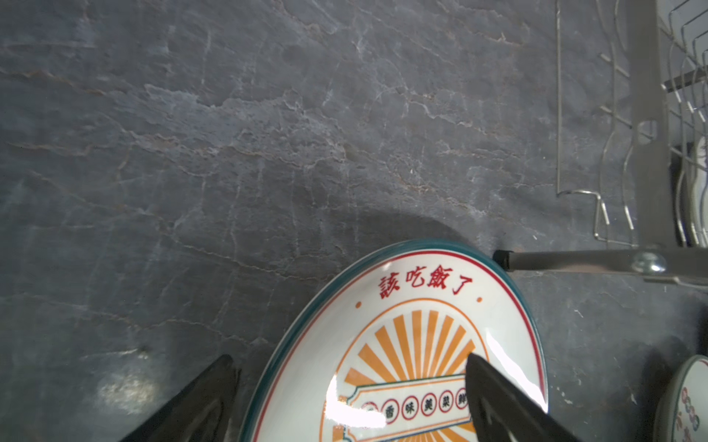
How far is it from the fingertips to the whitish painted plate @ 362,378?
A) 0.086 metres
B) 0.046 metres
B
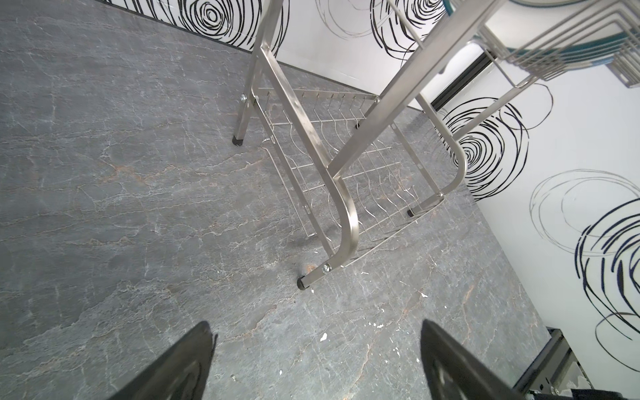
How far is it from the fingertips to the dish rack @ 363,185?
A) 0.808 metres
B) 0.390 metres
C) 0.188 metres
B
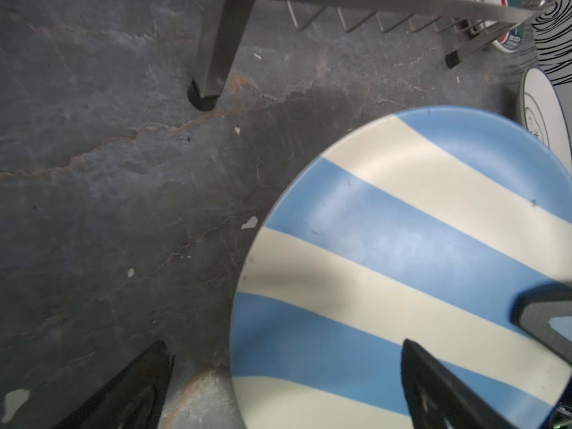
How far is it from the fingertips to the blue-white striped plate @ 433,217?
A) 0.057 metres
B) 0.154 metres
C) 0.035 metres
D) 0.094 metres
D
